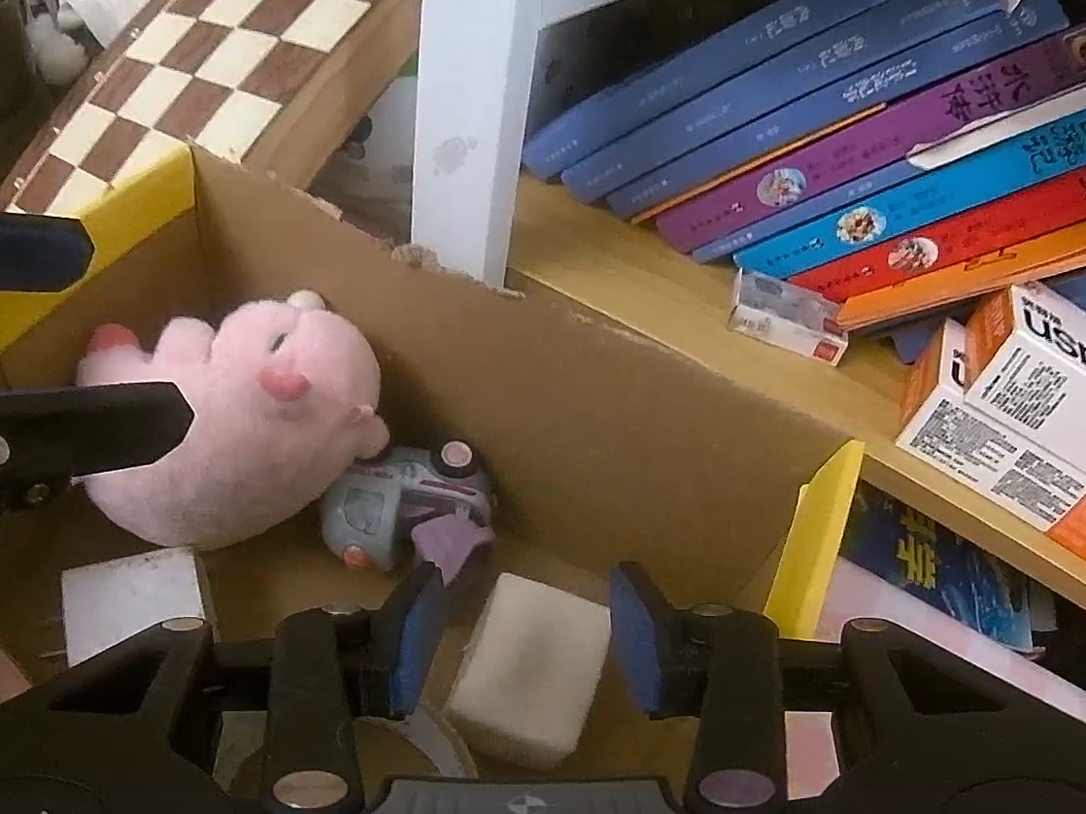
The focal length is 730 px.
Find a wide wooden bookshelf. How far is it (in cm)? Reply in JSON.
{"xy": [683, 304], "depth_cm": 31.9}
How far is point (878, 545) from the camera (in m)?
0.361
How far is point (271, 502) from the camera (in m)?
0.215
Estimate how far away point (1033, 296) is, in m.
0.235
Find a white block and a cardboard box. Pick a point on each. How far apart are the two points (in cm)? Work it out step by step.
White block: pixel (532, 664), depth ≈ 21.0 cm
Cardboard box: pixel (1082, 515), depth ≈ 24.2 cm
Gap in the image plane ≈ 24.1 cm
Depth gap = 24.2 - 21.0 = 3.2 cm
Straight-line distance = sqrt(gap in the image plane^2 + depth gap^2) = sqrt(24.1^2 + 3.2^2) = 24.3 cm
